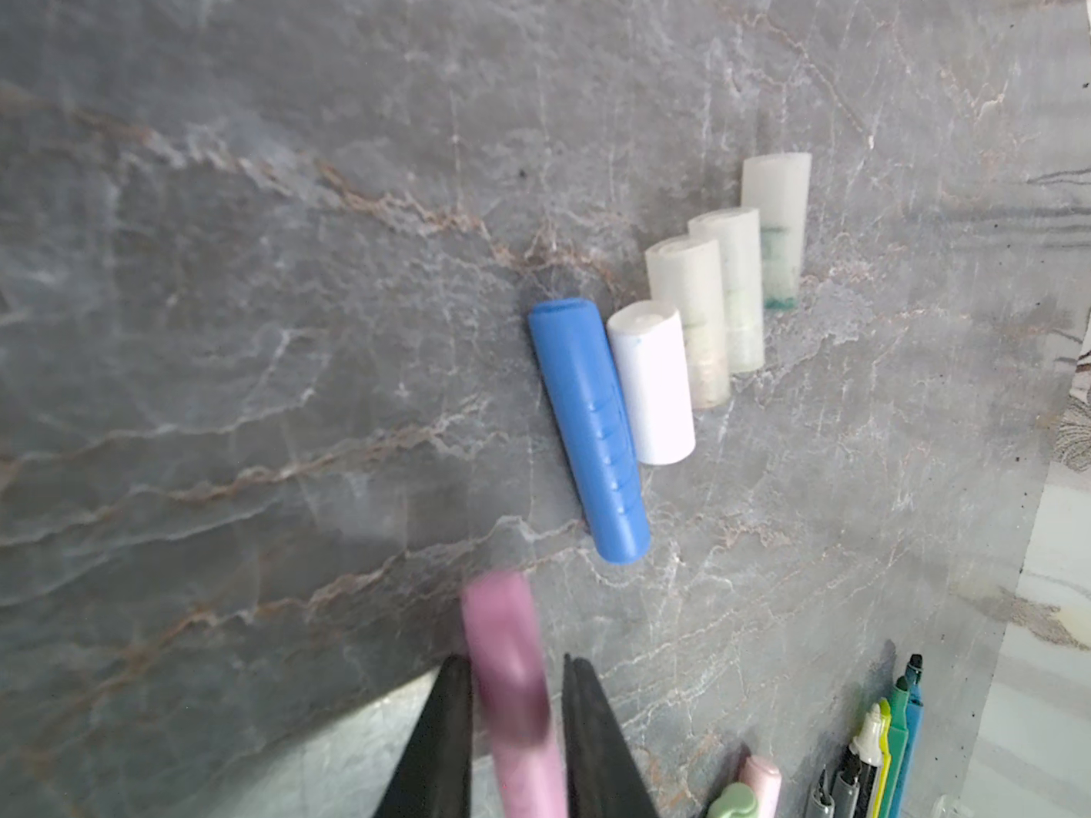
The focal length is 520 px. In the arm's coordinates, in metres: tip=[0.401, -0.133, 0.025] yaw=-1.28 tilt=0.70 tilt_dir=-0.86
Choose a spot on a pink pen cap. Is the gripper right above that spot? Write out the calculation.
Pink pen cap: at (510, 682)
Where the gripper would land: (517, 685)
Error right in the picture ≈ -0.002 m
Error up in the picture ≈ 0.002 m
Picture right, in the arm's axes = (cos(yaw), sin(yaw)) = (cos(-1.28), sin(-1.28)) = (0.287, -0.958)
Picture up, in the arm's axes = (-sin(yaw), cos(yaw)) = (0.958, 0.287)
Move = error right × picture right + error up × picture up = -0.002 × (0.287, -0.958) + 0.002 × (0.958, 0.287) = (0.001, 0.002) m
New position = tip + move = (0.401, -0.133) + (0.001, 0.002) = (0.402, -0.131) m
Length of the move = √(0.001² + 0.002²) = 0.002 m
Lined up (within 0.02 m)? 0.002 < 0.02, so yes
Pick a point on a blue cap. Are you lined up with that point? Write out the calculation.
Blue cap: at (590, 425)
Where the gripper would land: (517, 685)
Error right in the picture ≈ 0.022 m
Error up in the picture ≈ 0.041 m
Picture right, in the arm's axes = (cos(yaw), sin(yaw)) = (cos(-1.28), sin(-1.28)) = (0.287, -0.958)
Picture up, in the arm's axes = (-sin(yaw), cos(yaw)) = (0.958, 0.287)
Move = error right × picture right + error up × picture up = 0.022 × (0.287, -0.958) + 0.041 × (0.958, 0.287) = (0.046, -0.009) m
New position = tip + move = (0.401, -0.133) + (0.046, -0.009) = (0.447, -0.142) m
Length of the move = √(0.046² + (-0.009)²) = 0.047 m
Lined up (within 0.02 m)? 0.047 ≥ 0.02, so no
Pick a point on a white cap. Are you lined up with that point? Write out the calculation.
White cap: at (650, 383)
Where the gripper would land: (517, 685)
Error right in the picture ≈ 0.037 m
Error up in the picture ≈ 0.048 m
Picture right, in the arm's axes = (cos(yaw), sin(yaw)) = (cos(-1.28), sin(-1.28)) = (0.287, -0.958)
Picture up, in the arm's axes = (-sin(yaw), cos(yaw)) = (0.958, 0.287)
Move = error right × picture right + error up × picture up = 0.037 × (0.287, -0.958) + 0.048 × (0.958, 0.287) = (0.057, -0.022) m
New position = tip + move = (0.401, -0.133) + (0.057, -0.022) = (0.458, -0.155) m
Length of the move = √(0.057² + (-0.022)²) = 0.061 m
Lined up (within 0.02 m)? 0.061 ≥ 0.02, so no
